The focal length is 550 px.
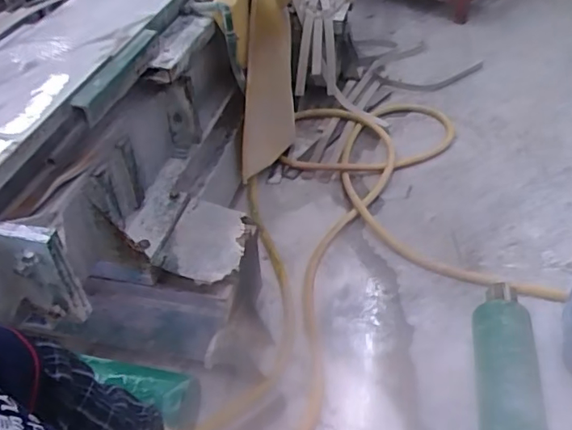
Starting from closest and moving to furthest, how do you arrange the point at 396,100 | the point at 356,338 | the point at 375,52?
the point at 356,338 → the point at 396,100 → the point at 375,52

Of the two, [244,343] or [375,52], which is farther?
[375,52]

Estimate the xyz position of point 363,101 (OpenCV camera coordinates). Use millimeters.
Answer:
(357, -525, 2563)

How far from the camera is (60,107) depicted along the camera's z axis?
1099 millimetres

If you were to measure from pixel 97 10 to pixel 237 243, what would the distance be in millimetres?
725

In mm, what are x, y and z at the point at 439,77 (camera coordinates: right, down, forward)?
(753, -674, 2709)

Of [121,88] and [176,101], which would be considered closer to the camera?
[121,88]

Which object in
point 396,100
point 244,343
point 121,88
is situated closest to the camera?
point 121,88

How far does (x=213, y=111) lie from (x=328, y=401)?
910mm

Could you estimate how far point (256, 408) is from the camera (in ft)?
4.736

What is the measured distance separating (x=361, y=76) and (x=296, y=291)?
4.262ft

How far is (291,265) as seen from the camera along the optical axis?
1.787m

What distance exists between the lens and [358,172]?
2.102 m

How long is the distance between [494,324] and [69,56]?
3.448 ft

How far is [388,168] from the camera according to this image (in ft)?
6.942

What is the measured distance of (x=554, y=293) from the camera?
1659mm

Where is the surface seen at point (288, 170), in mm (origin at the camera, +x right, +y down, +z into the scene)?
(11, -172, 2162)

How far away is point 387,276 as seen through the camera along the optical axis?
177.0 centimetres

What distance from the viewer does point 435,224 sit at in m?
1.944

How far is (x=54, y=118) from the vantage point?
1062mm

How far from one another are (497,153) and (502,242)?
0.470m

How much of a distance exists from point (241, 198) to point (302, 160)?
317 millimetres

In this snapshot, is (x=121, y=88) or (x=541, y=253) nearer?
(x=121, y=88)
